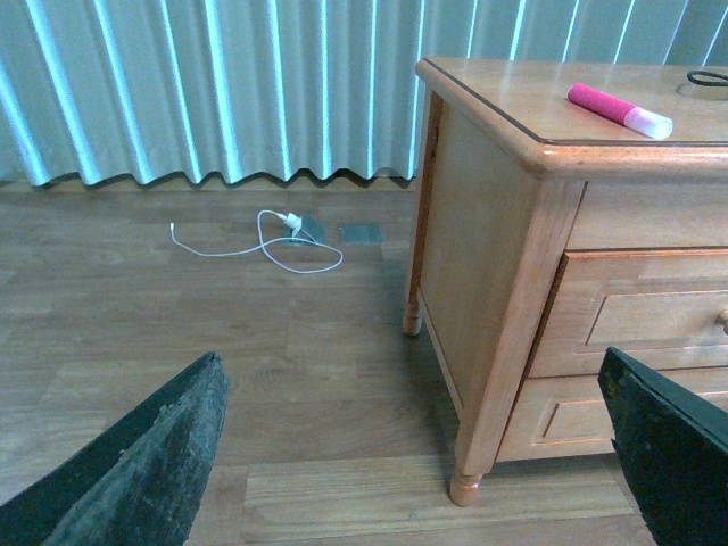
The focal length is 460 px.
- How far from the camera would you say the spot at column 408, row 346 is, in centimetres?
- 89.6cm.
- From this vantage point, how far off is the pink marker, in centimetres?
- It's 36.3cm away.
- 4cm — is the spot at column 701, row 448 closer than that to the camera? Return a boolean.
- false
